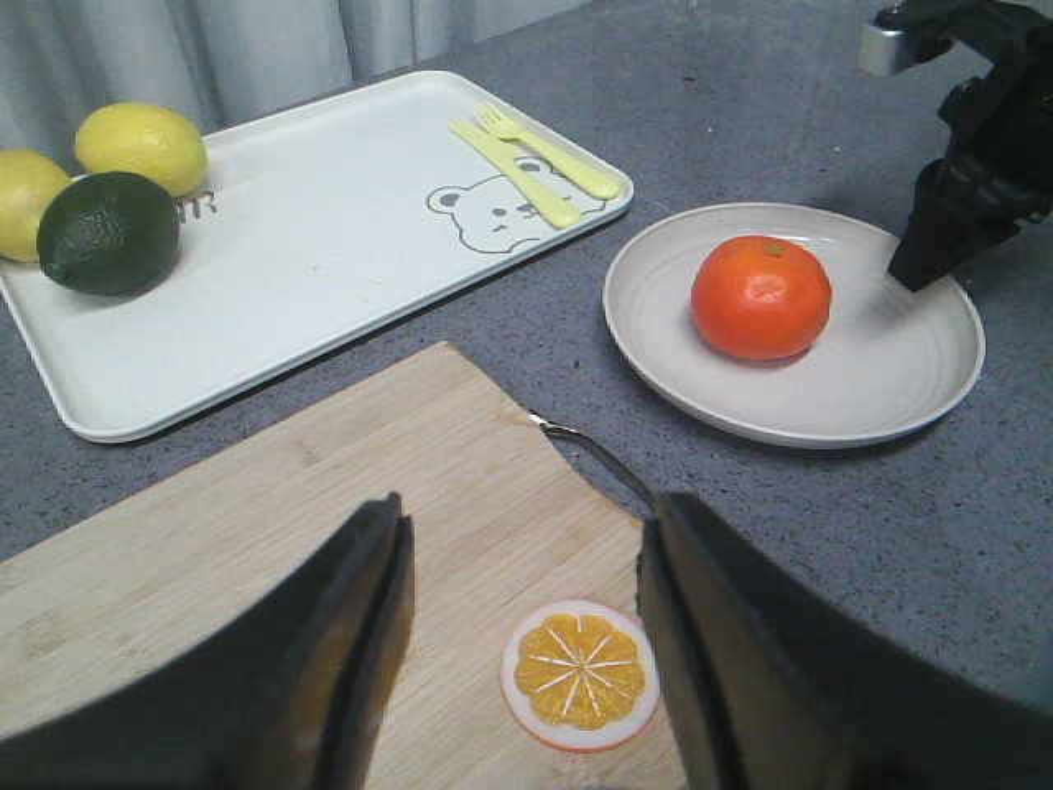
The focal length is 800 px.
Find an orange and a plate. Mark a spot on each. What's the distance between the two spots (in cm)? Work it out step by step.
Orange: pixel (762, 295), depth ≈ 41.0 cm
Plate: pixel (894, 361), depth ≈ 44.4 cm
Difference in the image plane ≈ 8.8 cm
Depth difference = 44.4 − 41.0 = 3.4 cm
Total distance = √(difference in the image plane² + depth difference²) = √(8.8² + 3.4²) = 9.4 cm
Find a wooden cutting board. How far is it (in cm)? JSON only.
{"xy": [134, 585], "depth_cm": 33.3}
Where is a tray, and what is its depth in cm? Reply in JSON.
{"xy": [341, 214], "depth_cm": 55.2}
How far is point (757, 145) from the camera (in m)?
0.624
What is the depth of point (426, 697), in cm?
29.8
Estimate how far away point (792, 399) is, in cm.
42.6
